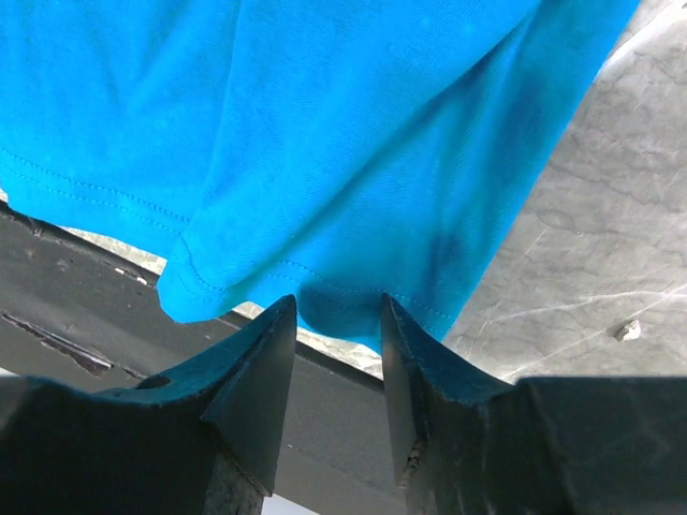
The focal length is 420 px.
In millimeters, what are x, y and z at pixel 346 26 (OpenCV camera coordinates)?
(-2, -60, 109)

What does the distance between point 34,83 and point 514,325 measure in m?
0.188

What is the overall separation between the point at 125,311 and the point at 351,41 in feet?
0.533

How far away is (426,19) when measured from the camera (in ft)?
0.321

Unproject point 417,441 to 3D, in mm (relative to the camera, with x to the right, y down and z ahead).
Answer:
(10, 29, 65)

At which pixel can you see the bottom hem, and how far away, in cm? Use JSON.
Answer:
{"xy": [360, 313], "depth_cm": 15.3}

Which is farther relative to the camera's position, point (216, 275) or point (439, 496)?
point (216, 275)

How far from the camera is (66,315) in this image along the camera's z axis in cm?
21.0

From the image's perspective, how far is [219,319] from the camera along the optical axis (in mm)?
188

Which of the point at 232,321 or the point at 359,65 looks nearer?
the point at 359,65

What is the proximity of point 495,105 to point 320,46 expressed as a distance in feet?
0.163

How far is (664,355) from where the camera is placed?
0.143 m

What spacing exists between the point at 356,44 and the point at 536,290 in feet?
0.316

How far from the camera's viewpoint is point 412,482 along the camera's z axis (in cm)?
6.9

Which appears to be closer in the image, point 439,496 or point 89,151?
point 439,496

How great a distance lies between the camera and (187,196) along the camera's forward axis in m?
0.154

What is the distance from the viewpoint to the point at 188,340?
19.9 cm

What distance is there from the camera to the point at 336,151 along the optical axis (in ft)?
0.386
